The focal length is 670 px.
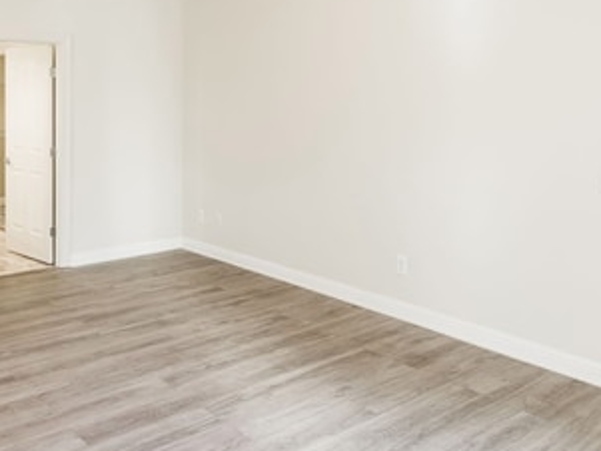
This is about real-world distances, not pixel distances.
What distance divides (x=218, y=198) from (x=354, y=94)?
84.3 inches

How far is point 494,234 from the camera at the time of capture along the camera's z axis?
409cm

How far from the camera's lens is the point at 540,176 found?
378 centimetres

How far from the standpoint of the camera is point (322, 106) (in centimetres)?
526

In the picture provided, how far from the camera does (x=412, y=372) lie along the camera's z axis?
12.6 ft

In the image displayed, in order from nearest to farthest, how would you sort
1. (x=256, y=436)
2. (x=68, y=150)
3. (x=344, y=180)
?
(x=256, y=436), (x=344, y=180), (x=68, y=150)

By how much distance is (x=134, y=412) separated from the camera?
11.4 feet

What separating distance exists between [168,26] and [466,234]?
4.01 m

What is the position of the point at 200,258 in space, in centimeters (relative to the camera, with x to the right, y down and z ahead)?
(-96, 31, 672)

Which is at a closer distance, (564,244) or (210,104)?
(564,244)

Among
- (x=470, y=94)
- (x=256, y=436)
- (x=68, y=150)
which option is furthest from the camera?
(x=68, y=150)

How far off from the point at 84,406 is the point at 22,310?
191 centimetres

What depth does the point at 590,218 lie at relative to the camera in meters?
3.57

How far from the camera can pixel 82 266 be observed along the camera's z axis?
6.49m

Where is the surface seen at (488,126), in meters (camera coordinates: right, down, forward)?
(1.15, -0.61, 4.03)

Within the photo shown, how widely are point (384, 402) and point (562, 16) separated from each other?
2.28m

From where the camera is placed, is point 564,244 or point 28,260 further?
point 28,260

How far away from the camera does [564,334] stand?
377cm

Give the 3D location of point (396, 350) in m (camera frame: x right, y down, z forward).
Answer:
(0.60, 0.77, 4.20)

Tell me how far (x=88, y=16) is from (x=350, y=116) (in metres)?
2.84

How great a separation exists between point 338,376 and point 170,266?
9.83 ft

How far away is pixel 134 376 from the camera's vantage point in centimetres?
392

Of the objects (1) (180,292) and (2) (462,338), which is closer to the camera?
(2) (462,338)
